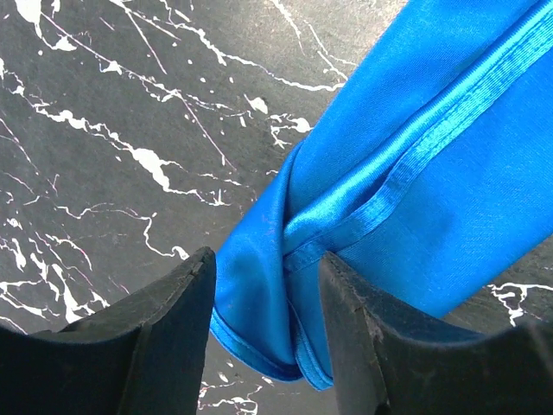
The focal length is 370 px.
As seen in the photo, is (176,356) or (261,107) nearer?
(176,356)

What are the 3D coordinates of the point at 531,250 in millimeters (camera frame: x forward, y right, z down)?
(147, 101, 17)

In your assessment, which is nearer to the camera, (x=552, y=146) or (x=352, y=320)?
(x=352, y=320)

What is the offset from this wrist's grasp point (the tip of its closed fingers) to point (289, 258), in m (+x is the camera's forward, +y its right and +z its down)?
(0.002, 0.009, 0.002)

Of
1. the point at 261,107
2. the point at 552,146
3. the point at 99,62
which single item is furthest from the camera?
the point at 99,62

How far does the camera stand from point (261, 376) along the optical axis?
0.21 metres

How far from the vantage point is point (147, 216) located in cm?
20.7

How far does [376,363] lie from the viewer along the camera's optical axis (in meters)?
0.07

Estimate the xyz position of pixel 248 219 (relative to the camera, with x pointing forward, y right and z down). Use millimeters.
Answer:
(157, -12, 5)

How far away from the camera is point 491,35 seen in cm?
12.2

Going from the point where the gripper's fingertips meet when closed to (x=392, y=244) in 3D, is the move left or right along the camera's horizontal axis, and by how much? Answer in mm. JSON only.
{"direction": "right", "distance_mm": 48}

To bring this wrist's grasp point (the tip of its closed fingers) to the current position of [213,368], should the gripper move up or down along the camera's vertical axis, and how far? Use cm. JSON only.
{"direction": "down", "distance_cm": 7.6}

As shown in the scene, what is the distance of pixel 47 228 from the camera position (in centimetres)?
23.7

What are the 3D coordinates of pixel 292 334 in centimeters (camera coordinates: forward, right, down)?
(15.6, 0.7, 5.3)

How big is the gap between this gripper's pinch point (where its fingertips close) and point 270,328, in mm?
31

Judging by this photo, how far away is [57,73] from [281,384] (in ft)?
0.69

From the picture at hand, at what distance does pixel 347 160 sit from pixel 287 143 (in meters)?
0.04

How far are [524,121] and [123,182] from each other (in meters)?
0.19

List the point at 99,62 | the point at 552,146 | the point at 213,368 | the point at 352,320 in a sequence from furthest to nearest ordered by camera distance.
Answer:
the point at 213,368 > the point at 99,62 > the point at 552,146 > the point at 352,320

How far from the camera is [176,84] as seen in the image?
18.1 centimetres

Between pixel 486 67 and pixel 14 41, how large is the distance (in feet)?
0.79

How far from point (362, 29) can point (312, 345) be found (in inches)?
5.10

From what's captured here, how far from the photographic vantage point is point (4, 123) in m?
0.23

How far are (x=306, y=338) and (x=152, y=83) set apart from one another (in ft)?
0.46

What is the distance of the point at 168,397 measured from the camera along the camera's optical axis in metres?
0.08

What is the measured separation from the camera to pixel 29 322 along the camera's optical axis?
26.7 centimetres

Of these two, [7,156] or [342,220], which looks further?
[7,156]
